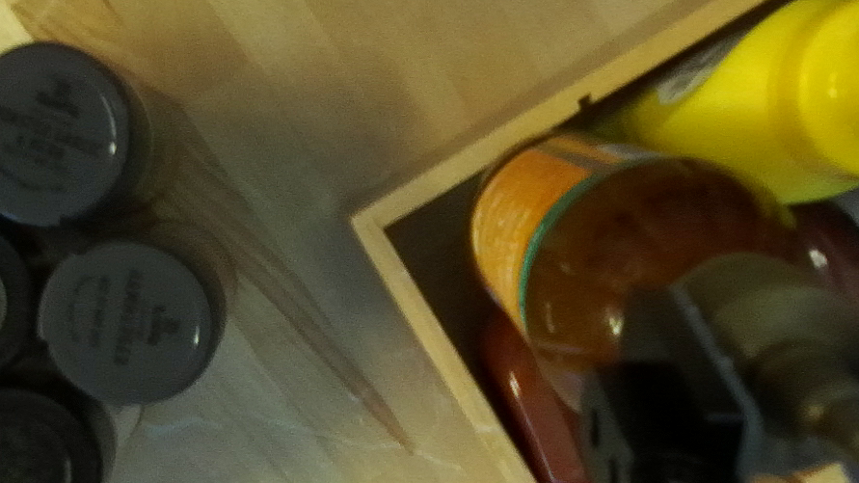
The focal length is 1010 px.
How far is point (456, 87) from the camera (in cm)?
35.8
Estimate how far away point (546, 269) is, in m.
0.199
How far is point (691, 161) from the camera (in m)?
0.198
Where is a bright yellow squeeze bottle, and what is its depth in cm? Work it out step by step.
Pixel: (805, 90)
Edge pixels: (749, 30), (849, 189)
Size in the image = √((849 − 749)² + (189 − 30)²) = 188 px
Physical size ≈ 4.5 cm
Distance from the camera = focal length × physical size ÷ size in the image = 1010 × 4.5 ÷ 188 = 24.2 cm
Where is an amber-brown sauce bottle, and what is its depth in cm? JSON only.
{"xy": [652, 234], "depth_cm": 18.5}
